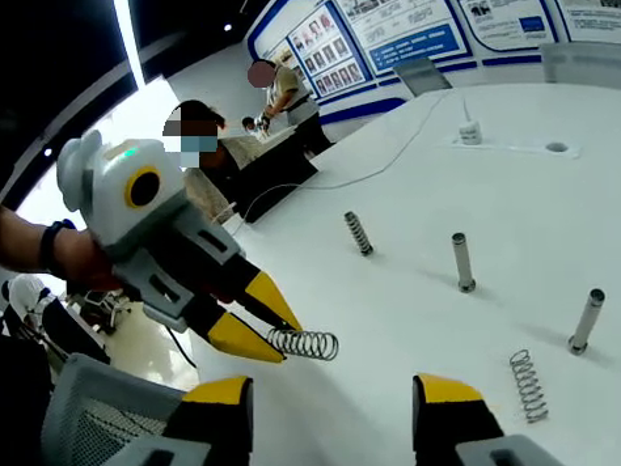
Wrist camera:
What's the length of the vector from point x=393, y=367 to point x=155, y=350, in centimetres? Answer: about 243.0 centimetres
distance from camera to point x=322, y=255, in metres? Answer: about 0.378 metres
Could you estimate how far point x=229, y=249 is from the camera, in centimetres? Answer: about 18.7 centimetres
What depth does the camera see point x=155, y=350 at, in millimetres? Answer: about 1953 millimetres
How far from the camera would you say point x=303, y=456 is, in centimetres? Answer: about 16.0 centimetres
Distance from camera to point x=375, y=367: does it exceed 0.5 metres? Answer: no
